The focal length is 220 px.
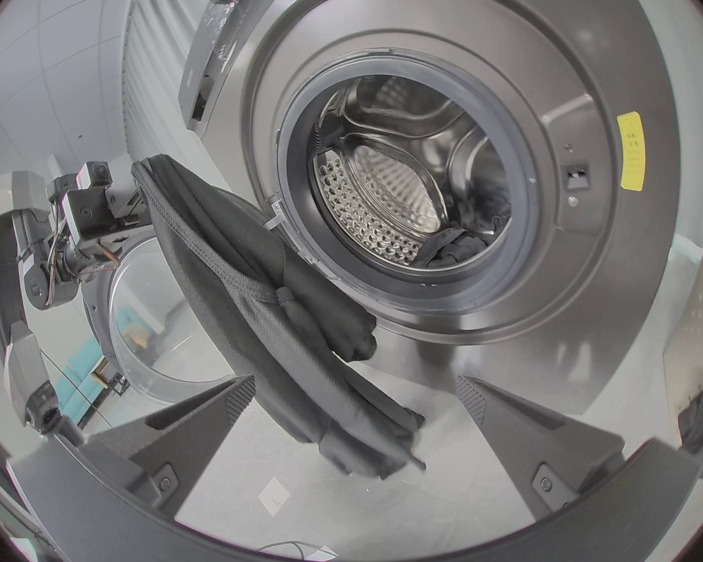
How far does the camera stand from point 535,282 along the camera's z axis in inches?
7.17

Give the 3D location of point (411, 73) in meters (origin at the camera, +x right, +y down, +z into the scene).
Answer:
(0.046, -0.156, 0.119)

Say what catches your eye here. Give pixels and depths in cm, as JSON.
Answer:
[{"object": "garment", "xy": [268, 308], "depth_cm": 15.2}]

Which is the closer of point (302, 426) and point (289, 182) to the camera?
point (302, 426)

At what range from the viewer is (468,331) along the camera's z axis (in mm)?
291

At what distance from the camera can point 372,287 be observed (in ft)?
1.171

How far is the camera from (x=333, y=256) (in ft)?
1.202

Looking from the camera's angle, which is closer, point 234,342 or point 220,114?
point 234,342

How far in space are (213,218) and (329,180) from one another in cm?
41.4

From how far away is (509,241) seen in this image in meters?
0.170

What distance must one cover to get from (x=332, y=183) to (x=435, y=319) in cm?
40.5

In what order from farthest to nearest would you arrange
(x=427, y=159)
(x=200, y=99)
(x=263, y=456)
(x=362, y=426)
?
1. (x=263, y=456)
2. (x=427, y=159)
3. (x=200, y=99)
4. (x=362, y=426)

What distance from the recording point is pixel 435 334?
336 millimetres

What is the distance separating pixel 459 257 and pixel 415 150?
0.829 ft

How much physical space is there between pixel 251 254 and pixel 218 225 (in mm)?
37

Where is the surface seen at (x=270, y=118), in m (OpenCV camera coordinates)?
(-0.104, -0.207, 0.223)

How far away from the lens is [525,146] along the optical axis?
113 mm

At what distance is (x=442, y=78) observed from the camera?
111 mm
